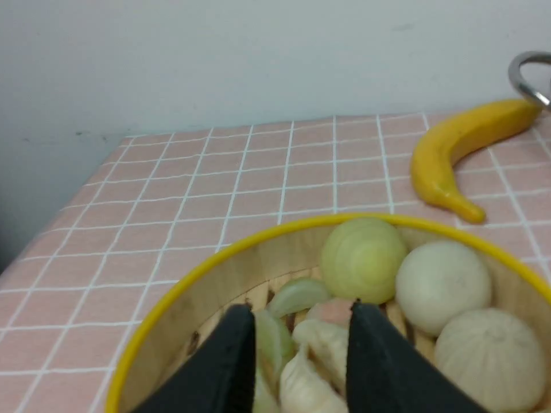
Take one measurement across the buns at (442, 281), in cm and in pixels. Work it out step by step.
Physical size ≈ 5.4 cm
Edge pixels: (400, 306), (482, 260)
Size in pixels = √((482 − 400)² + (306 − 260)²) = 94 px
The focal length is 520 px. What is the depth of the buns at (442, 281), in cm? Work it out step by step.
Depth = focal length × physical size / size in pixels = 520 × 5.4 / 94 = 29.9 cm
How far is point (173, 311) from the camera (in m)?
0.326
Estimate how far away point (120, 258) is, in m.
0.438
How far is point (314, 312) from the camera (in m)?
0.315
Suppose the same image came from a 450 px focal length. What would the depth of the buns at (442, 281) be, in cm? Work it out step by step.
Depth = focal length × physical size / size in pixels = 450 × 5.4 / 94 = 25.9 cm
